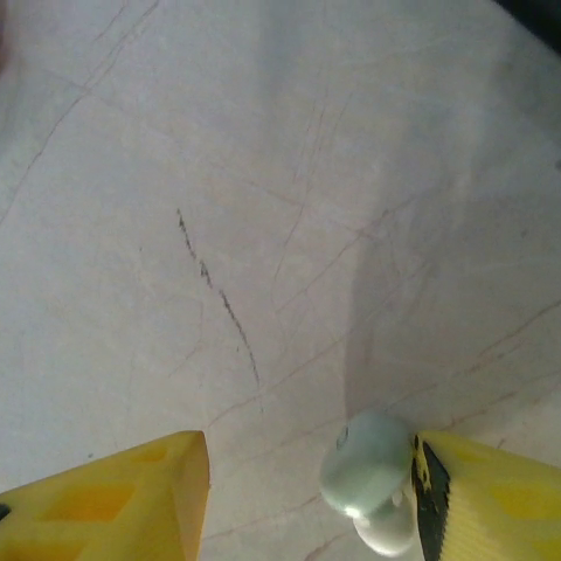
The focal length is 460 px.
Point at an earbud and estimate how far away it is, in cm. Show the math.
Pixel: (366, 472)
Endpoints: (320, 486), (407, 482)
Apparent size = sqrt((407 - 320)^2 + (486 - 482)^2) = 87 px
Real size ≈ 1.7 cm
Depth = focal length * real size / apparent size = 460 * 1.7 / 87 = 9.0 cm
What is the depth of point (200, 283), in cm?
11.2
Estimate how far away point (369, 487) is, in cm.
8.7
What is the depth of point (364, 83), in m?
0.095
